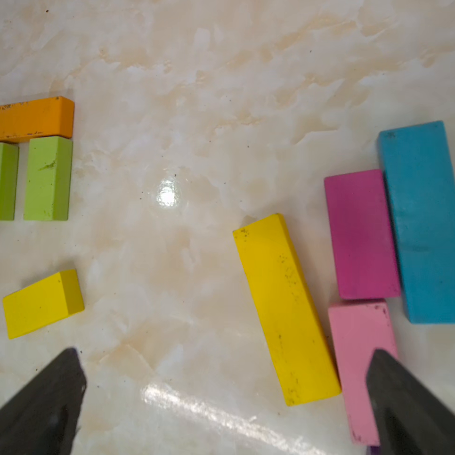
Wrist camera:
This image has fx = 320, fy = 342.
- How far do the fingertips need to slide left or right to match up with the pale pink brick near (360, 352)? In millimeters, please.
= right 64
- How far above or below the gripper's pointing line does the teal brick near (427, 225) sit in the in-hand camera? In millimeters, please.
= up 7
- Does aligning the hand with the long yellow brick near (285, 309) involve moving right?
= Yes
- How far to go forward till I'm level with the long yellow brick near (285, 309)? In millimeters, please.
= 66
- From the wrist camera view, is the teal brick near (427, 225) on the gripper's left side?
= No
- What depth would a depth sensor at the camera report for the magenta brick near (360, 234)? In millimeters, please.
= 163
- Compared with the jaws, is the magenta brick near (360, 234) on the left or the right?
= right
